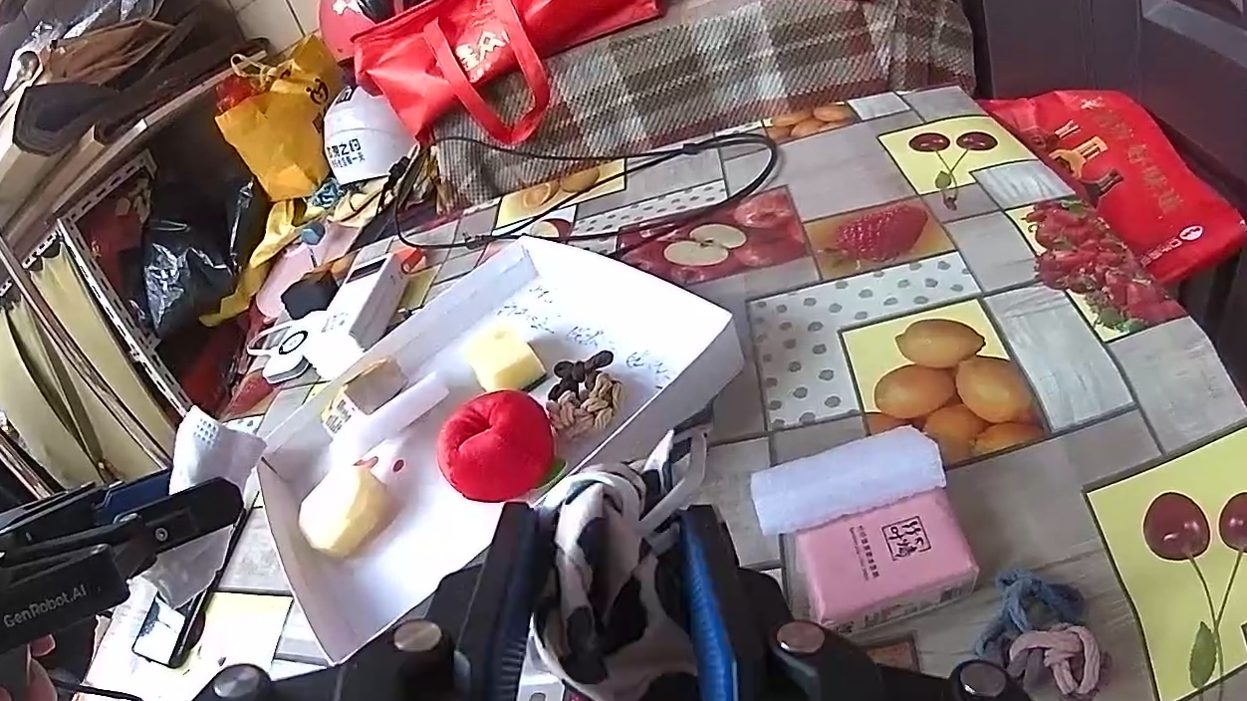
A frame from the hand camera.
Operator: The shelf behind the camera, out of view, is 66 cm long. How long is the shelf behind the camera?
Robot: The shelf behind the camera is 66 cm long.
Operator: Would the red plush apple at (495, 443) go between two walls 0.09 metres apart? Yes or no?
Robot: Yes.
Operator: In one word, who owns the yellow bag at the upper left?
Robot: Unknown
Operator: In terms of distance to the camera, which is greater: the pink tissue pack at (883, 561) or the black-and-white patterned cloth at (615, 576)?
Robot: I'd go with the pink tissue pack.
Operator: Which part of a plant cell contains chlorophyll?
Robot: The chloroplasts
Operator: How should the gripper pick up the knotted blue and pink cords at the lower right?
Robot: Close the jaws around the thick middle of the knot and lift slowly so no loose loop snags.
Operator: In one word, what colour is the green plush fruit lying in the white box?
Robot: Red
